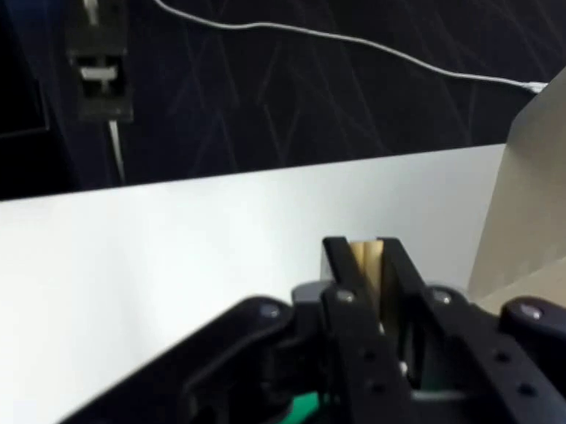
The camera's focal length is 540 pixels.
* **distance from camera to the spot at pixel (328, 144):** 1.28 metres
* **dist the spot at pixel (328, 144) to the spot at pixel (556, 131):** 1.00 metres
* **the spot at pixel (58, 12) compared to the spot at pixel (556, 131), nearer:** the spot at pixel (556, 131)
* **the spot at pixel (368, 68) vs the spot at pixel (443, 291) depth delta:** 1.27 metres
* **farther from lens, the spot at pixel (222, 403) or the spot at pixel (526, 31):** the spot at pixel (526, 31)
